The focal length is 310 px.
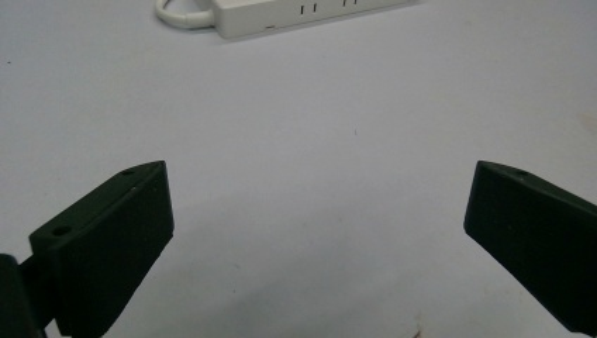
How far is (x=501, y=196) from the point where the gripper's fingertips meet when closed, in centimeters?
5.4

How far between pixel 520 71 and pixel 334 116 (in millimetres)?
168

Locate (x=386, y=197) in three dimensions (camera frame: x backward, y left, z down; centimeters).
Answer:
(-15.9, -4.6, 1.5)

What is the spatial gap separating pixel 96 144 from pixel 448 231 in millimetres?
191

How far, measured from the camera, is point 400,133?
188 millimetres

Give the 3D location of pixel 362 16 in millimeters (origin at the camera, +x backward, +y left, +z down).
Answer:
(-276, -58, -139)

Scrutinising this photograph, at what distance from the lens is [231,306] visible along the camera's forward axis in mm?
122

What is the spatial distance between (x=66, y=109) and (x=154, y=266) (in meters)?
0.121

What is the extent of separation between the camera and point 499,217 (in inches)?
3.24

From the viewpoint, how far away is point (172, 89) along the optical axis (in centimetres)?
19.8

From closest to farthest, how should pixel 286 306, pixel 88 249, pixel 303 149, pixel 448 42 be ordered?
pixel 88 249 → pixel 286 306 → pixel 303 149 → pixel 448 42

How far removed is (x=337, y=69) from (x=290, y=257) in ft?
0.477

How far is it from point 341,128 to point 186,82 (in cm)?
10.8

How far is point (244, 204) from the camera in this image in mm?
151

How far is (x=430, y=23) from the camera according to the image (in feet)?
0.917

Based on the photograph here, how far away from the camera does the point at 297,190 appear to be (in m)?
0.158

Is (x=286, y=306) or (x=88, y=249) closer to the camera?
(x=88, y=249)

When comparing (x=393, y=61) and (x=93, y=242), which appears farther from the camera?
(x=393, y=61)

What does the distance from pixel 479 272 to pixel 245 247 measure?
107 millimetres

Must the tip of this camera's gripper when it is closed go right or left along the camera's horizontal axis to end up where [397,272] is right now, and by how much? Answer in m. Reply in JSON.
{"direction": "right", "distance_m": 0.034}

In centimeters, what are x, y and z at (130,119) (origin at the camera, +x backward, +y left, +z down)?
(-18.0, 10.0, -3.0)

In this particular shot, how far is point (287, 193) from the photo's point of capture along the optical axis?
15.6 cm

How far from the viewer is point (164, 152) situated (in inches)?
6.58

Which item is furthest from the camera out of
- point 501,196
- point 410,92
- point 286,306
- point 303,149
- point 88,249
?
point 410,92

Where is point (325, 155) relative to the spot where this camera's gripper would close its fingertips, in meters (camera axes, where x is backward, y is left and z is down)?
(-0.062, -0.006, -0.010)

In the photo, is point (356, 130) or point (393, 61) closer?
point (356, 130)

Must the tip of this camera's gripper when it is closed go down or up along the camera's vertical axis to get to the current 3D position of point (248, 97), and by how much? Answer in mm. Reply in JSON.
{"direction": "up", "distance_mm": 48}
